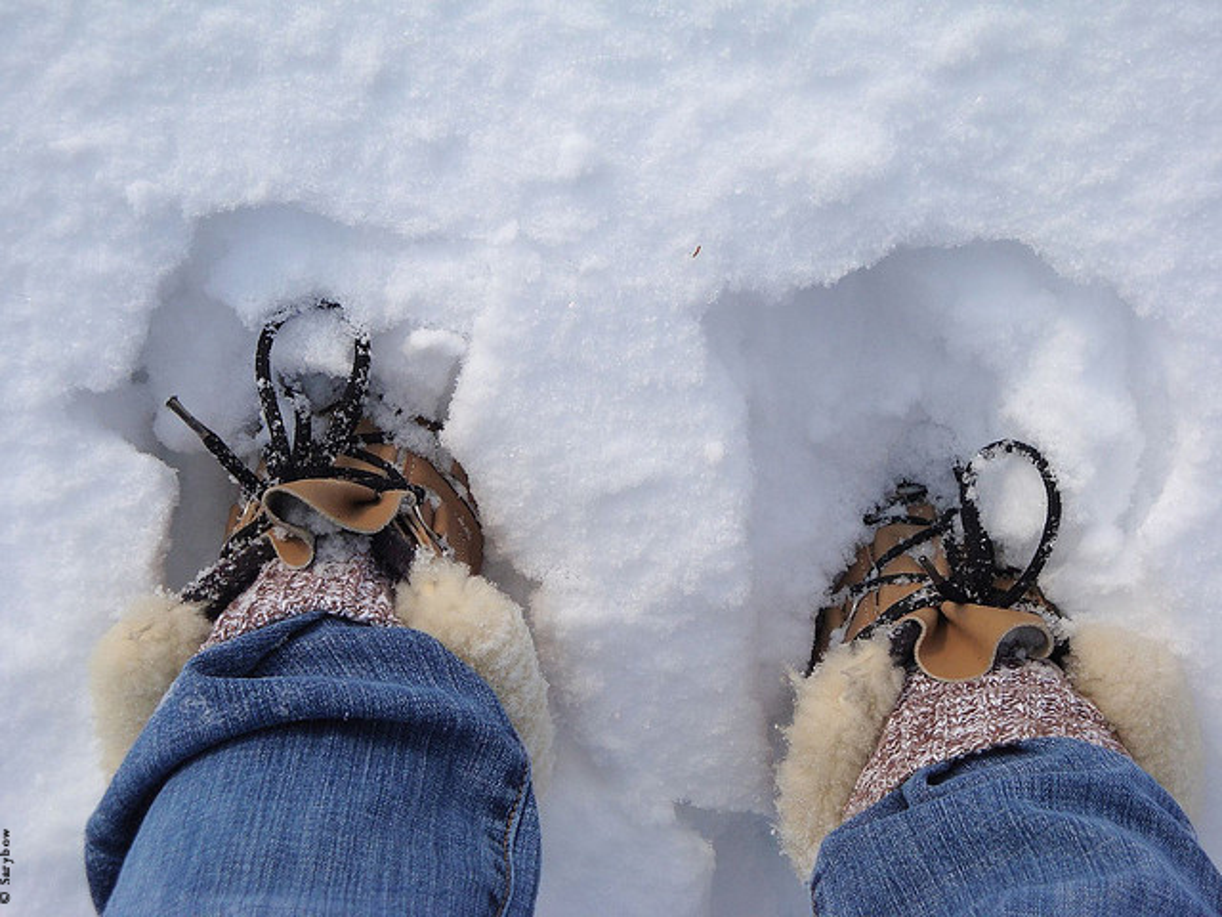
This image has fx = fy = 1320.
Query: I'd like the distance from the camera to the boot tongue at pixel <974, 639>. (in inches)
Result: ~20.5 inches.
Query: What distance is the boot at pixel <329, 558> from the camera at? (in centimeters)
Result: ~52.0 centimeters.
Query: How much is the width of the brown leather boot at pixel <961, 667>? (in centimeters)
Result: ~11.0 centimeters.
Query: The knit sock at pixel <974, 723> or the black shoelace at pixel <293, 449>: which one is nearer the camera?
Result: The knit sock.
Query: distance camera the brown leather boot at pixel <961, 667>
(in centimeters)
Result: ~51.2 centimeters.
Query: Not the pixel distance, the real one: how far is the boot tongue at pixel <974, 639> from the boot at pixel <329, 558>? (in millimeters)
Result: ~256 millimeters.
